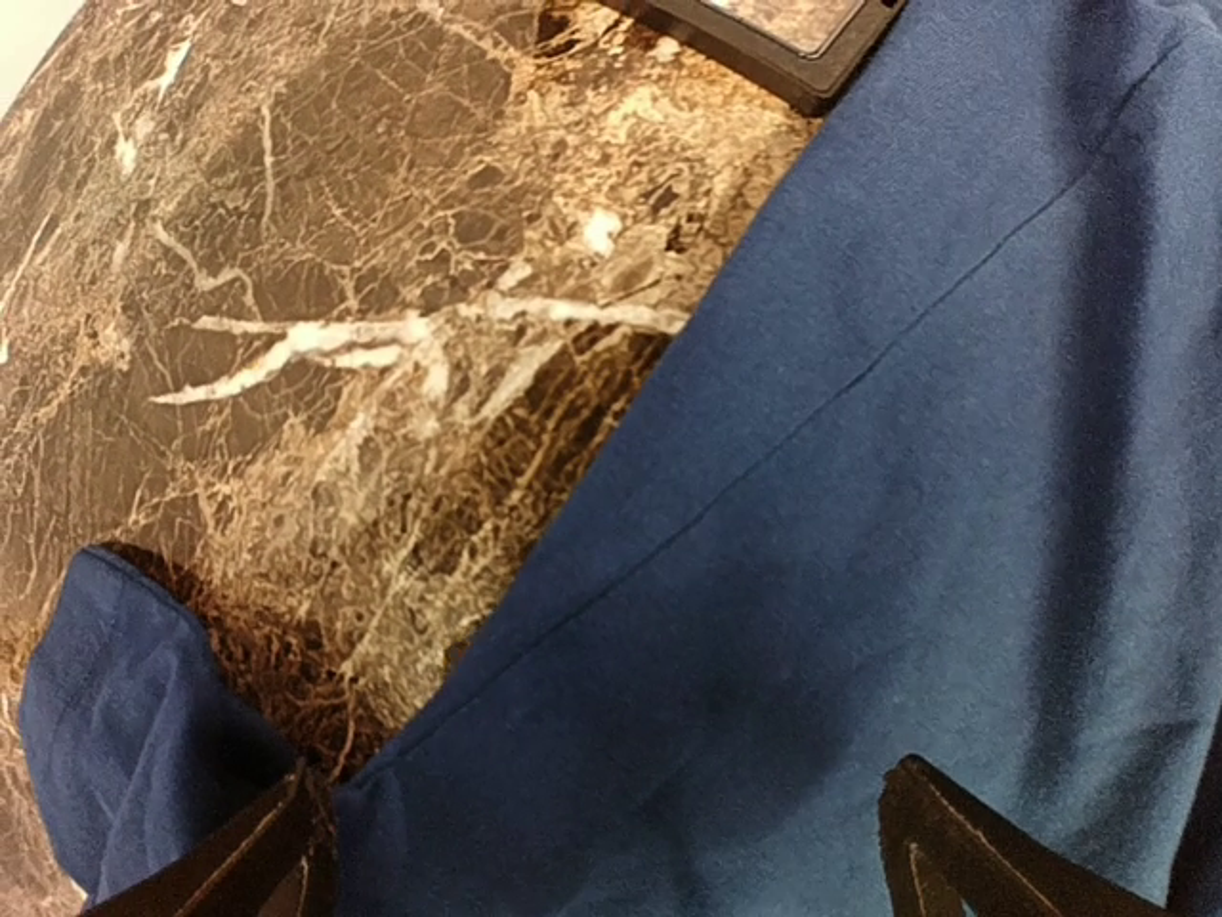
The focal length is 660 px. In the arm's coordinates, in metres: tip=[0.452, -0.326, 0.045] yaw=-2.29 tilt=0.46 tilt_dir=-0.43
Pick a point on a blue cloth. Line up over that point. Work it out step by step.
Blue cloth: at (902, 511)
Going straight down, the gripper lands at: (624, 759)
Offset right in the picture: about 0.048 m
Offset up in the picture: about 0.045 m
Picture right, in the arm's axes = (cos(yaw), sin(yaw)) = (cos(-2.29), sin(-2.29)) = (-0.659, -0.752)
Picture up, in the arm's axes = (-sin(yaw), cos(yaw)) = (0.752, -0.659)
Move = offset right * picture right + offset up * picture up = 0.048 * (-0.659, -0.752) + 0.045 * (0.752, -0.659) = (0.002, -0.066) m
Goal = tip + move = (0.452, -0.326) + (0.002, -0.066) = (0.454, -0.392) m
Distance to move = sqrt(0.002^2 + (-0.066)^2) = 0.066 m
Lined up to begin with (within 0.02 m)? 0.066 >= 0.02, so no
